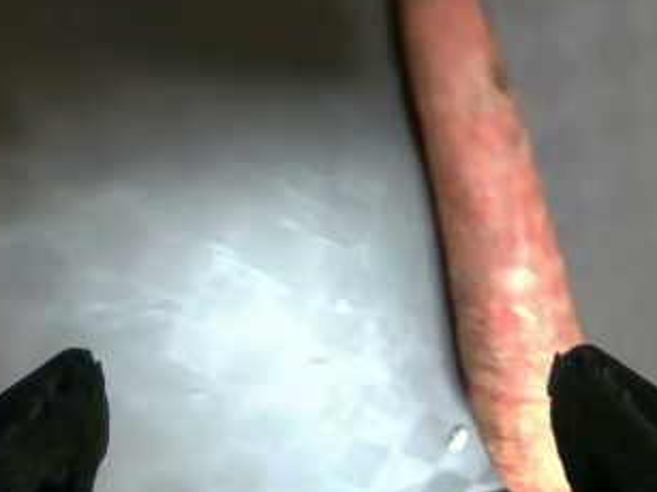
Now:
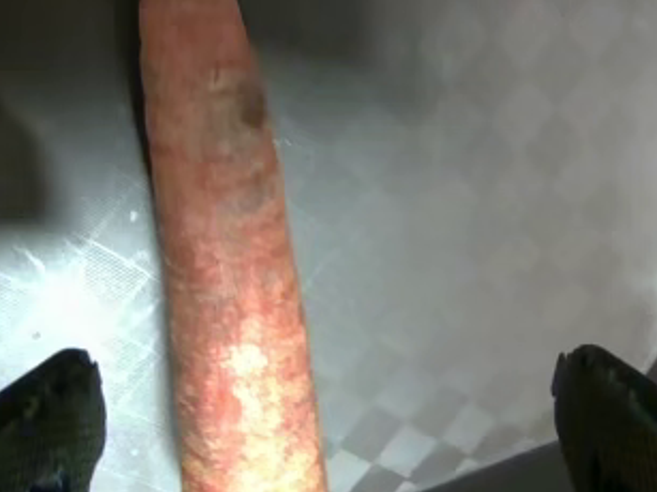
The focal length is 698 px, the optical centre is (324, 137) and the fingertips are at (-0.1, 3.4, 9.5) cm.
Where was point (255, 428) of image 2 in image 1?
[535, 338]
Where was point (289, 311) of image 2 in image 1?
[549, 238]
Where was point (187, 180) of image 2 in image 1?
[460, 137]
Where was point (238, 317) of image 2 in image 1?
[512, 245]
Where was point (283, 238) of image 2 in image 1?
[535, 179]
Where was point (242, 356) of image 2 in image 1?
[518, 277]
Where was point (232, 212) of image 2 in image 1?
[498, 159]
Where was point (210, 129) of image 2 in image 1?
[472, 95]
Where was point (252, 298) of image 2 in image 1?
[520, 228]
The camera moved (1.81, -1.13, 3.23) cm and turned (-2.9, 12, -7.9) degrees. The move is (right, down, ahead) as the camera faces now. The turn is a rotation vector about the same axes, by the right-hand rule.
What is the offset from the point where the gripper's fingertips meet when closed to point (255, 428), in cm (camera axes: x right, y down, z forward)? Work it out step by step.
Same point in image 1: (535, 338)
Lens distortion: small
Corrected for the turn = (535, 338) rotated by (2.9, -12, 7.9) degrees = (356, 310)
Shift in y = 310 - 428 = -118 px
Pixels from centre = 310 - 137 = 173 px
Depth = (focal length × move down - pixels from centre × move ahead) / shift = (698 × (-1.13) - 173 × 3.23) / (-118) = (-788.74 - 558.79) / (-118) = -1347.53 / (-118) = 11.4 cm
Right of the camera = (x - centre x) × depth / focal length = (255 - 324) × 11.4 / 698 = -1.1 cm
Down from the camera = (y - centre y) × depth / focal length = (428 - 137) × 11.4 / 698 = 4.8 cm
Offset = (right, down, depth) - fingertips = (-1.1, 4.8, 11.4) - (-0.1, 3.4, 9.5) = (-1.0, 1.4, 1.9) cm
Between the fingers? no
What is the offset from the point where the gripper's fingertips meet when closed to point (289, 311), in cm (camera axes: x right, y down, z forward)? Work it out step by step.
Same point in image 1: (549, 238)
Lens distortion: small
Corrected for the turn = (549, 238) rotated by (2.9, -12, 7.9) degrees = (383, 217)
Shift in x = 383 - 289 = 94 px
Pixels from centre = 383 - 324 = 59 px
Depth = (focal length × move right - pixels from centre × move ahead) / shift = (698 × 1.81 - 59 × 3.23) / 94 = (1263.38 - 190.57) / 94 = 1072.81 / 94 = 11.4 cm
Right of the camera = (x - centre x) × depth / focal length = (289 - 324) × 11.4 / 698 = -0.6 cm
Down from the camera = (y - centre y) × depth / focal length = (311 - 137) × 11.4 / 698 = 2.8 cm
Offset = (right, down, depth) - fingertips = (-0.6, 2.8, 11.4) - (-0.1, 3.4, 9.5) = (-0.5, -0.6, 1.9) cm
Between the fingers? no
